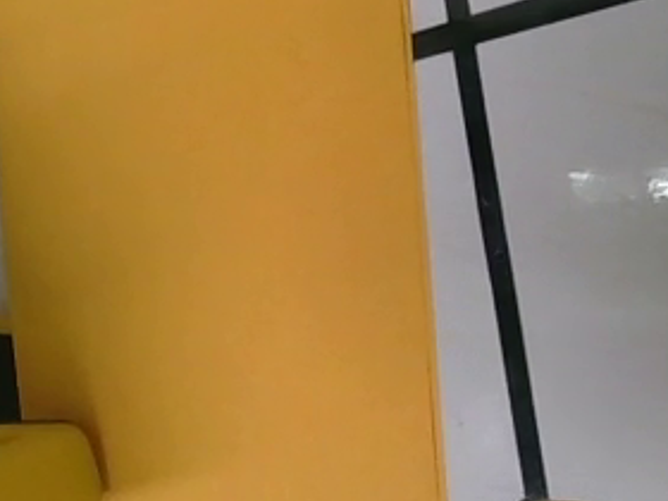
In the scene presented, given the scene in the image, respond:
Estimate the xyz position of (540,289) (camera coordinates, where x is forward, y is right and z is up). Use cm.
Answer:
(12.4, 2.8, -0.5)

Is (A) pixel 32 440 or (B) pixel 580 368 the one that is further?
(A) pixel 32 440

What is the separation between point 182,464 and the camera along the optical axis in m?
0.17

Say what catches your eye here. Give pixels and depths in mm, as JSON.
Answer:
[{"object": "paper", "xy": [208, 170], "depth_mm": 156}]

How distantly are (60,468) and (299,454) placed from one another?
0.04 metres

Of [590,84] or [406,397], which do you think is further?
[406,397]

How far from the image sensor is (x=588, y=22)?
0.371 feet

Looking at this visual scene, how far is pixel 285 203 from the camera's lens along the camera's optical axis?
5.84 inches

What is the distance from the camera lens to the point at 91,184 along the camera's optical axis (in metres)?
0.17

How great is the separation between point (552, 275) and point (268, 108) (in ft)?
0.17

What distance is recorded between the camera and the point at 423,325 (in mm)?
138

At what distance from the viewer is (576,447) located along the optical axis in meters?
0.12

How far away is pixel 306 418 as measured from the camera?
0.15 metres

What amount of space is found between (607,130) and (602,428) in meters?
0.04

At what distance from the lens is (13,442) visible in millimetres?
158

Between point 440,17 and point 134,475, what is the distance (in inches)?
3.88

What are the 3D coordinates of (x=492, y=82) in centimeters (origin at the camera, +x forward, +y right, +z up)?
(12.4, 2.1, 2.2)

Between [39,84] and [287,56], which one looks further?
[39,84]
